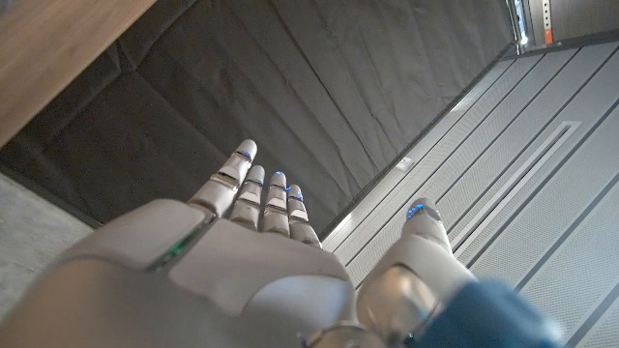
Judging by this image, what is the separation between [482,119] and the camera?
1719 mm

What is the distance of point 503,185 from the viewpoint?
1280 mm

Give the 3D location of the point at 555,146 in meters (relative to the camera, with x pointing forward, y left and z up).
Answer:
(1.238, -1.386, 0.187)

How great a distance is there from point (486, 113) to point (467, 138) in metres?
0.263

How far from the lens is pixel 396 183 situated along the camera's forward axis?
1850 mm

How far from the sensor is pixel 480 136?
1.619 m

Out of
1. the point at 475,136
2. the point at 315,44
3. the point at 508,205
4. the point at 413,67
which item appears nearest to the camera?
the point at 315,44

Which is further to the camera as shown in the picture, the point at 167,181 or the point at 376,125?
the point at 376,125

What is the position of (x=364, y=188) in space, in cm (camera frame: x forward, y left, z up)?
(86.7, -20.5, -2.3)

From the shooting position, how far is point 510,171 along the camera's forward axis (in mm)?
1313

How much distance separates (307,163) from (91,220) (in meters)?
0.641

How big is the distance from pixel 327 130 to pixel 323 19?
0.308 meters

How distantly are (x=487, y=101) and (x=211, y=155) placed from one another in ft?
7.141

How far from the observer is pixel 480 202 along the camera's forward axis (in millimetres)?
1302

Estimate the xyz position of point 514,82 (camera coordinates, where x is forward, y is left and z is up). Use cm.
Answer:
(175.2, -162.7, 74.2)

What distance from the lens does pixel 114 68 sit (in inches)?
21.33

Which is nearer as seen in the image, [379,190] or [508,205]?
[508,205]

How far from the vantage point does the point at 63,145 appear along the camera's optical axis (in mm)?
549

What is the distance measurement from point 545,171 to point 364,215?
1110 mm

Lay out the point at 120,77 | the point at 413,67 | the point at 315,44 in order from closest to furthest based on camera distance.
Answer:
the point at 120,77 → the point at 315,44 → the point at 413,67

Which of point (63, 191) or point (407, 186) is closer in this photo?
point (63, 191)

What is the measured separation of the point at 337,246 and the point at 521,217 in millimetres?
1154

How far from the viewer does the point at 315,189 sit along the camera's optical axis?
801mm
